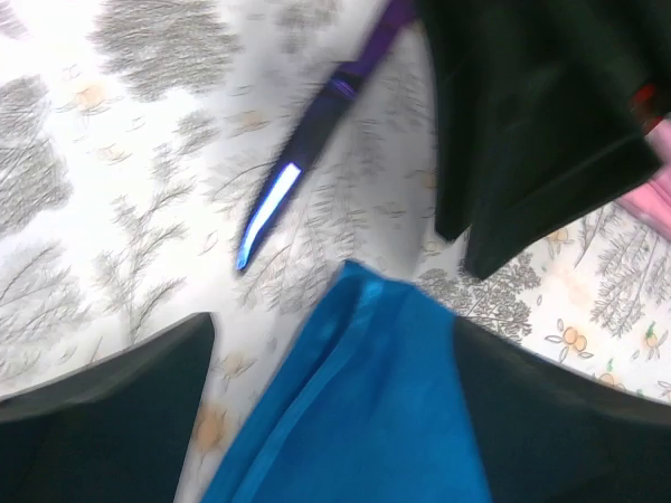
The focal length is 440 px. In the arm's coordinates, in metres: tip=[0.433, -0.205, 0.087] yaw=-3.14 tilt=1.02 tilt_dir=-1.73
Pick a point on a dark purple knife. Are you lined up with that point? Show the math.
Dark purple knife: pixel (294, 168)
Going straight down, the gripper lands at: (301, 325)
Error right in the image ~ -0.005 m
Error up in the image ~ 0.075 m
Image right, in the arm's axes = (cos(yaw), sin(yaw)) = (cos(-3.14), sin(-3.14)) = (-1.000, -0.002)
Image up, in the arm's axes = (-sin(yaw), cos(yaw)) = (0.002, -1.000)
Move = error right * image right + error up * image up = -0.005 * (-1.000, -0.002) + 0.075 * (0.002, -1.000) = (0.005, -0.075) m
Goal = tip + move = (0.433, -0.205) + (0.005, -0.075) = (0.438, -0.280) m
Length of the move = sqrt(0.005**2 + (-0.075)**2) = 0.075 m
Lined up (within 0.02 m)? 0.075 >= 0.02, so no
